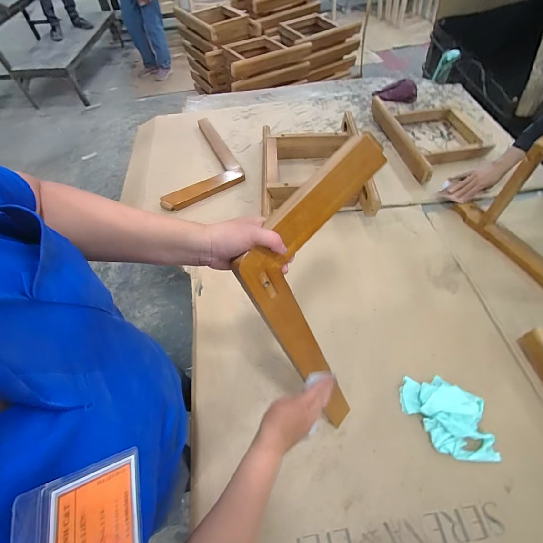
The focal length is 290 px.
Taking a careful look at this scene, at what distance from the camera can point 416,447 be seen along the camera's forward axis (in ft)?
1.887

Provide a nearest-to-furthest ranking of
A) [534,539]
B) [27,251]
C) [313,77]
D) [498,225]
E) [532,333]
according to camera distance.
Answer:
1. [27,251]
2. [534,539]
3. [532,333]
4. [498,225]
5. [313,77]

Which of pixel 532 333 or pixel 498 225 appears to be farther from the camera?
pixel 498 225

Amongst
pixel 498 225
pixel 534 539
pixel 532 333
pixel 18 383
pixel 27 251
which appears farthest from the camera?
pixel 498 225

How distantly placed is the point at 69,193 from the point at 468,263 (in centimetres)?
92.6

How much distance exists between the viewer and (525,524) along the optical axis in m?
0.507

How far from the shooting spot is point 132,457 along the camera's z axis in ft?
0.700

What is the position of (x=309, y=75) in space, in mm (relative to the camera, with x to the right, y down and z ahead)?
(225, -1145, 1676)

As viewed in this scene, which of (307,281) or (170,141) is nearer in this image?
(307,281)

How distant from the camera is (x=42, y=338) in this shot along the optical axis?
7.98 inches

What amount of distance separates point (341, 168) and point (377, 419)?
0.514 m

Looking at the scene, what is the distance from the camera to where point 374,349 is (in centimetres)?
67.8

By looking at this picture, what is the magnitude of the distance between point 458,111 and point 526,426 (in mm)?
1205

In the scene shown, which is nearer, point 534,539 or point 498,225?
point 534,539

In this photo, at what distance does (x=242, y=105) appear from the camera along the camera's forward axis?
134.3 cm

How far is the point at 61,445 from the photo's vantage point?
0.617ft

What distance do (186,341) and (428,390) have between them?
43.13 inches

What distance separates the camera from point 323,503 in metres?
0.534

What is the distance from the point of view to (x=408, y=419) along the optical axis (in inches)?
23.54

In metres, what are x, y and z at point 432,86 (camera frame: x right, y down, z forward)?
(0.731, -0.839, 1.302)

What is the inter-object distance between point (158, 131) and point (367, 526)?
5.122 ft

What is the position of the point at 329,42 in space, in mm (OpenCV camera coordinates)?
(330, -1305, 1632)

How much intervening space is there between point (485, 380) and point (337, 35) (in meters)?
1.874
